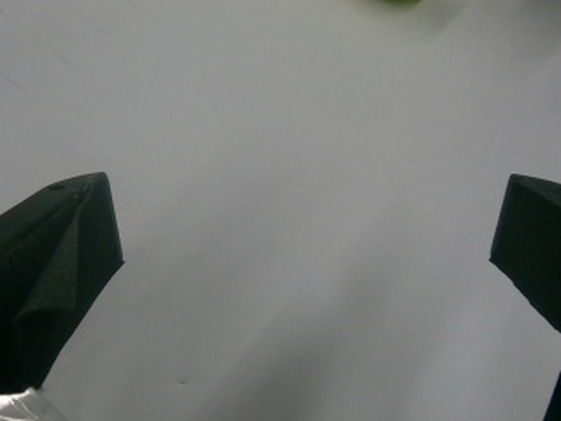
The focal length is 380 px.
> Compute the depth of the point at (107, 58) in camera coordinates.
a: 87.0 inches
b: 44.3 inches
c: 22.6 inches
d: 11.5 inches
d
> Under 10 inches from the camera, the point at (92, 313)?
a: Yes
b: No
a
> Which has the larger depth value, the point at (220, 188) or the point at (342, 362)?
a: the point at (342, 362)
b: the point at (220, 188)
b
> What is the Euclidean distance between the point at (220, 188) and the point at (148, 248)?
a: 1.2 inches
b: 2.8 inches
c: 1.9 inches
b
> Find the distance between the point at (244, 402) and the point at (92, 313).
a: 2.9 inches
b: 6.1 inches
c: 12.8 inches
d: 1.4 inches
a
